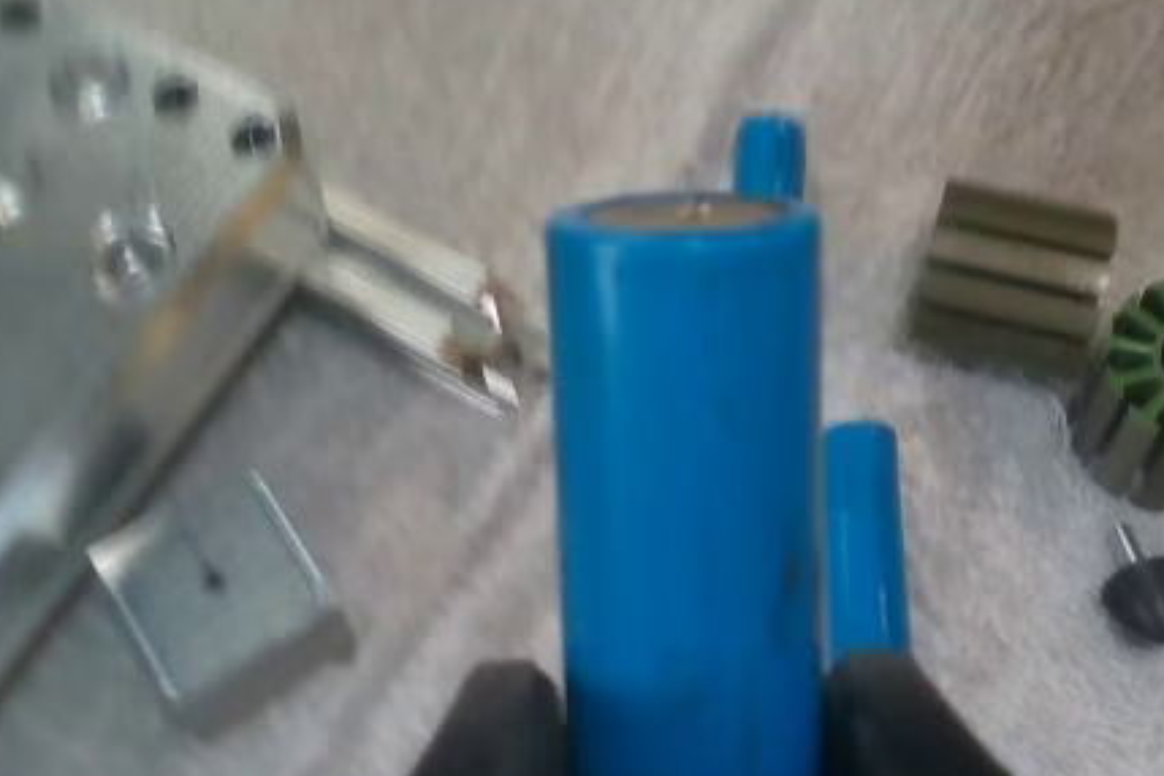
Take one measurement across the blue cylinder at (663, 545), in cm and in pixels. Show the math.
Actual size ~ 1.4 cm
Edges: (560, 545), (812, 545)
Size in the image = 812 - 560 = 252 px
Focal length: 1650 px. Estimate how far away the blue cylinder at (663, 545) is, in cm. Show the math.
Distance from the camera = focal length * actual size / size in the image = 1650 * 1.4 / 252 = 9.2 cm
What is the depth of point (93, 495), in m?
0.361
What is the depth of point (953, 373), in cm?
40.0
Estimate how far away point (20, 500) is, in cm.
33.9
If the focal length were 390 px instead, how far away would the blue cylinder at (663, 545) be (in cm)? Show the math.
Distance from the camera = focal length * actual size / size in the image = 390 * 1.4 / 252 = 2.2 cm
